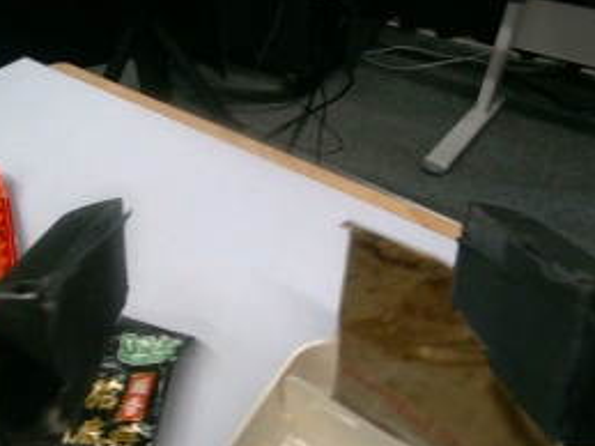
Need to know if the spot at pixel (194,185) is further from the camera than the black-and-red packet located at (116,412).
Yep.

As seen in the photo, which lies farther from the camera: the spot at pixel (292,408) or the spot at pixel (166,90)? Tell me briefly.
The spot at pixel (166,90) is further.

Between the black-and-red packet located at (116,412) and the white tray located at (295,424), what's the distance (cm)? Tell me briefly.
Roughly 10.8 centimeters.

